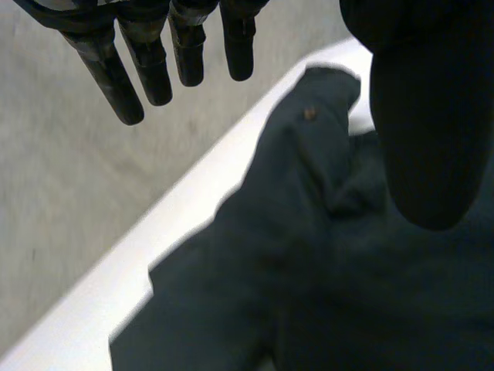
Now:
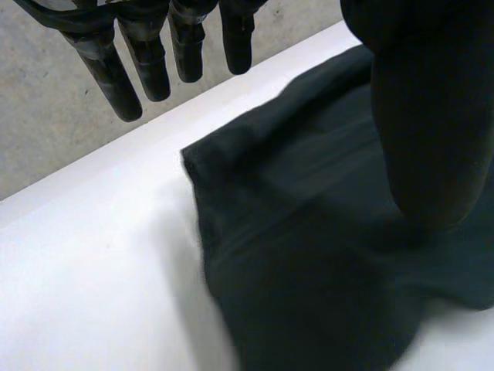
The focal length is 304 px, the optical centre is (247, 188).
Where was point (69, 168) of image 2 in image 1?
[32, 335]
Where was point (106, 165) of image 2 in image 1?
[71, 321]
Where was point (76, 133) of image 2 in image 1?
[31, 296]
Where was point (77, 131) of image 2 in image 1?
[32, 294]
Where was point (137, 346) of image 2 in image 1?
out of view
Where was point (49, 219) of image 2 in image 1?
out of view
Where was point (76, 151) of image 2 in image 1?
[35, 313]
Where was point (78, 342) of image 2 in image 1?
out of view
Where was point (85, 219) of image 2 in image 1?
out of view
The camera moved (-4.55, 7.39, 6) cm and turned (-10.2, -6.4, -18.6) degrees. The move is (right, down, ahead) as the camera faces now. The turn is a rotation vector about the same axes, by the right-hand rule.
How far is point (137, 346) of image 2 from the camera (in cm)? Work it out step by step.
In image 1: out of view, so can't triangulate
Depth ≈ 25.1 cm
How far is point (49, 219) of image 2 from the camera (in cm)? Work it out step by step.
In image 1: out of view, so can't triangulate
Depth ≈ 42.8 cm
